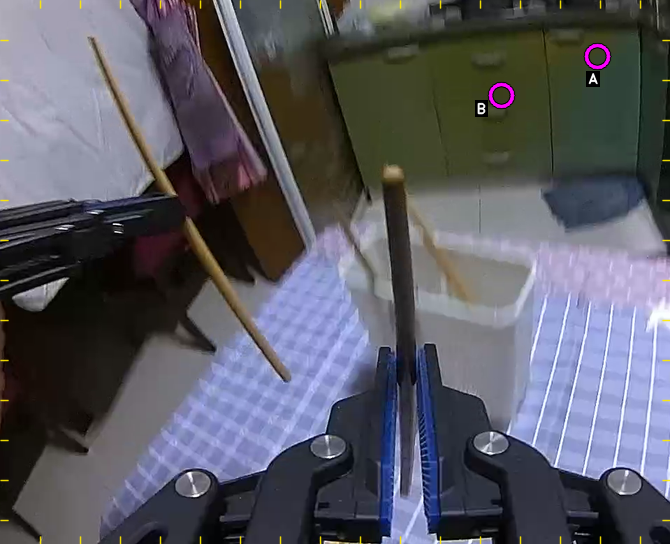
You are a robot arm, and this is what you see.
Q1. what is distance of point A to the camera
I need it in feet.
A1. 4.1 feet

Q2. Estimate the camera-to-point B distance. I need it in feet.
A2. 5.0 feet

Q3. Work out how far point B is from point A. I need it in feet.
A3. 1.4 feet

